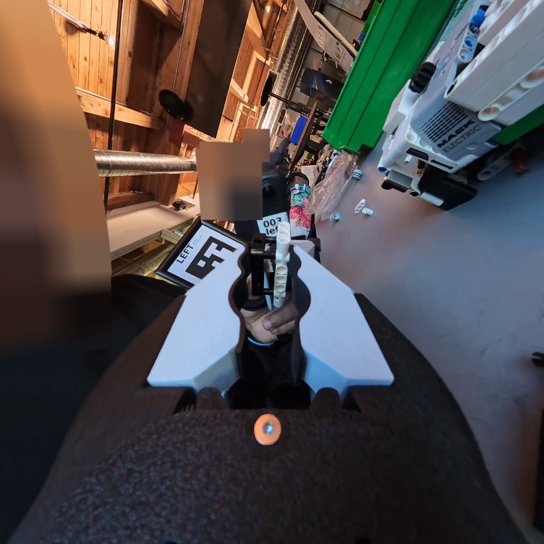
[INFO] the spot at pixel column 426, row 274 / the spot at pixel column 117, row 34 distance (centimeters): 345.1
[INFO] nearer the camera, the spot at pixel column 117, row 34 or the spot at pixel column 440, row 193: spot at pixel column 440, row 193
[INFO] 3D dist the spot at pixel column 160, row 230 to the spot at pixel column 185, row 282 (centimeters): 312.8
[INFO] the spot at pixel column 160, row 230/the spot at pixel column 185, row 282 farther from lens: spot at pixel column 160, row 230
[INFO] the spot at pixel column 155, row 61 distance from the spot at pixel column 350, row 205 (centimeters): 452.6
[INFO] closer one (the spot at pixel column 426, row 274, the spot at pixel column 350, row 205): spot at pixel column 426, row 274
